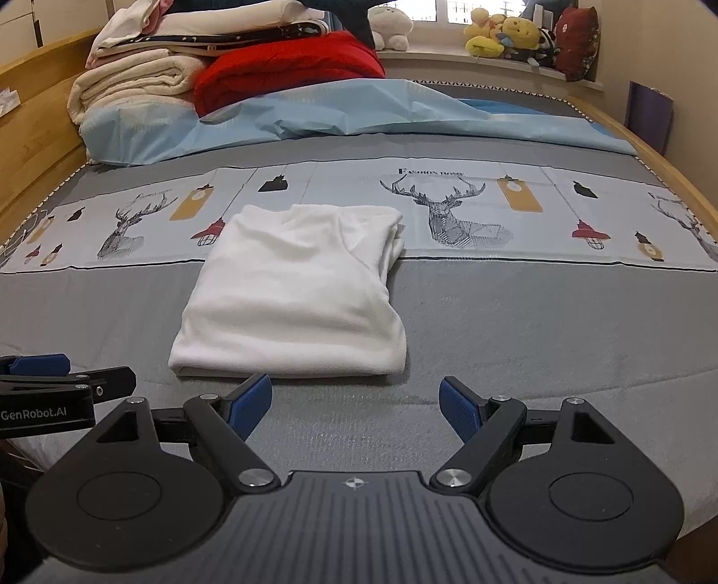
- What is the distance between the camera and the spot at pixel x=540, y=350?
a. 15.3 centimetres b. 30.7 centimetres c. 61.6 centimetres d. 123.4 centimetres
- b
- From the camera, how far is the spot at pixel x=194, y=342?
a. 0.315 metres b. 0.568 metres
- a
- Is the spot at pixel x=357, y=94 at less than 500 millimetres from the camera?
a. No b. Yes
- a
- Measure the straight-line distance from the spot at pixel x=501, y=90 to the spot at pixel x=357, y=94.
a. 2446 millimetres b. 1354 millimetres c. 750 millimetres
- c
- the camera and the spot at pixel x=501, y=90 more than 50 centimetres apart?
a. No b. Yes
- b
